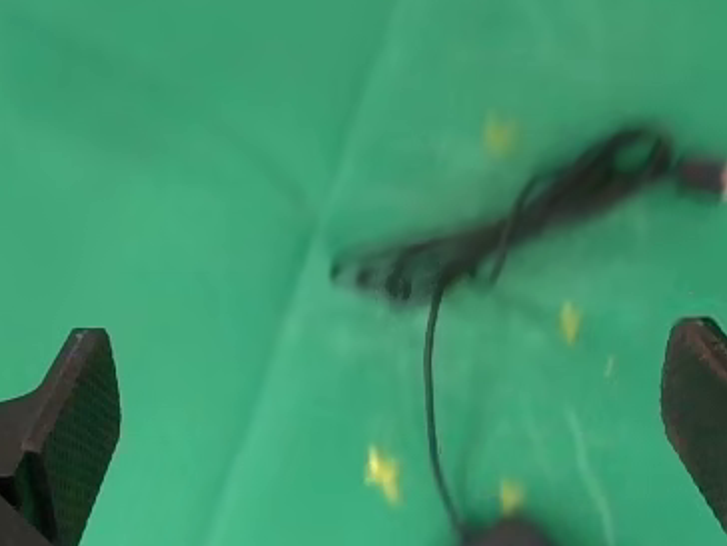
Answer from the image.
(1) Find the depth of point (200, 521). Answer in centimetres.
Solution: 35.4 centimetres
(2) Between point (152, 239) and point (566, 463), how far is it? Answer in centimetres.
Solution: 19.8 centimetres
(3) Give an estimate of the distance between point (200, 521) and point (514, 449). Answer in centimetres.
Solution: 13.5 centimetres
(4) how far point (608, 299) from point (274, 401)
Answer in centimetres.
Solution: 14.6 centimetres
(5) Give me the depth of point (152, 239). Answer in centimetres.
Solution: 33.8 centimetres
